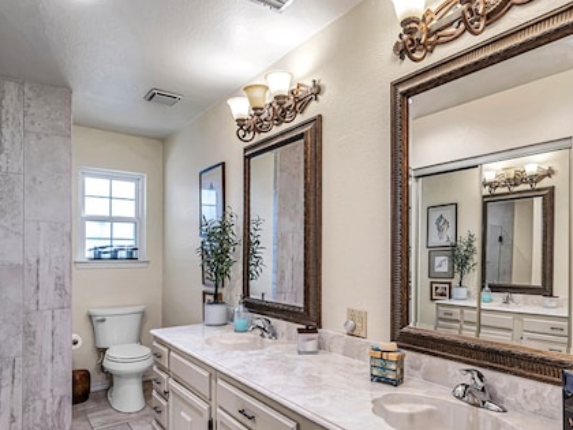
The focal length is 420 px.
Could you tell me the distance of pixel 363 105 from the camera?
1.95 m

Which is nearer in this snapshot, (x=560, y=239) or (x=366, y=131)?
(x=560, y=239)

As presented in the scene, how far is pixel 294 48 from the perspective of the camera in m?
2.45

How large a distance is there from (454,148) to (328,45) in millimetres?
964

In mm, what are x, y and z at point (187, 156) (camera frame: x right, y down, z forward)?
(-874, -512, 3815)

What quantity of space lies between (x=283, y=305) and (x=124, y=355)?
1.75m

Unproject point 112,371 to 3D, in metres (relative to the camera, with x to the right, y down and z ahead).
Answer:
(-1.40, 1.27, 3.36)

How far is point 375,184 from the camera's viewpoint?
1857 millimetres

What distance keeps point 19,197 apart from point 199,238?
1281 mm

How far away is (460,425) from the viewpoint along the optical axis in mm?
1277

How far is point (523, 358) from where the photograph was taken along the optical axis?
1.25 m

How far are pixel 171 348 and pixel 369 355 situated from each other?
46.6 inches

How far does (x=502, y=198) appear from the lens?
143 cm

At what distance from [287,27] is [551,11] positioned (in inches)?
51.0

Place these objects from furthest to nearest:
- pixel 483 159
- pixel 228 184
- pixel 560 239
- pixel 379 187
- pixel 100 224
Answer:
pixel 100 224, pixel 228 184, pixel 379 187, pixel 483 159, pixel 560 239

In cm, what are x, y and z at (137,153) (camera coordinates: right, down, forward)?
(-147, -60, 427)

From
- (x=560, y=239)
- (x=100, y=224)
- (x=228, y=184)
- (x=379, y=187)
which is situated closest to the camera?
(x=560, y=239)

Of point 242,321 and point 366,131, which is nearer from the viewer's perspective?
point 366,131

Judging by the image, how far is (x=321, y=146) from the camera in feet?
7.17

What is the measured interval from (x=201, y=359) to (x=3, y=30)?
200cm

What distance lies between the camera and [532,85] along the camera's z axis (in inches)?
53.3

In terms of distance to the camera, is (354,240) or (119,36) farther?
(119,36)

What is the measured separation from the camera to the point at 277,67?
8.59 ft
